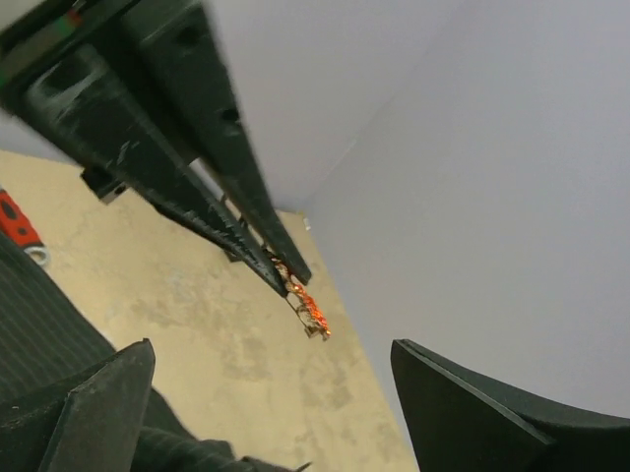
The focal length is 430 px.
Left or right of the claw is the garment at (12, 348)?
Left.

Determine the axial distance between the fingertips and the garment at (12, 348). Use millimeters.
186 mm.

